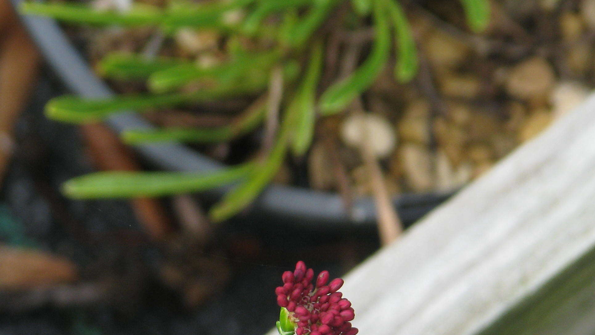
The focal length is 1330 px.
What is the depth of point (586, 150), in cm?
34.7
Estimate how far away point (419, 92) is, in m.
0.46
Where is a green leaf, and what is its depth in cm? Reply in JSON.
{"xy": [148, 182], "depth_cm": 42.2}
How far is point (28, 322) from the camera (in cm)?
50.8
